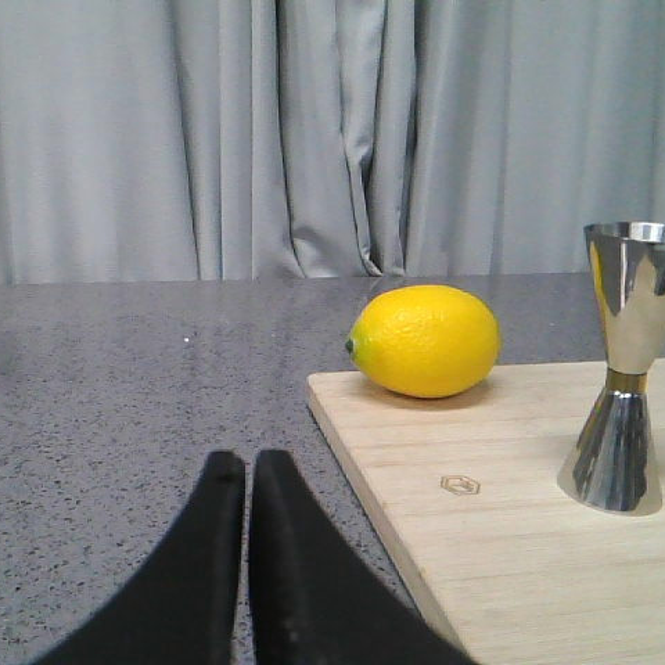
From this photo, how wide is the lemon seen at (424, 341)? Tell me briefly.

Close to 8.5 centimetres.

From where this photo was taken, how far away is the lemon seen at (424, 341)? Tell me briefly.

Close to 36.5 centimetres.

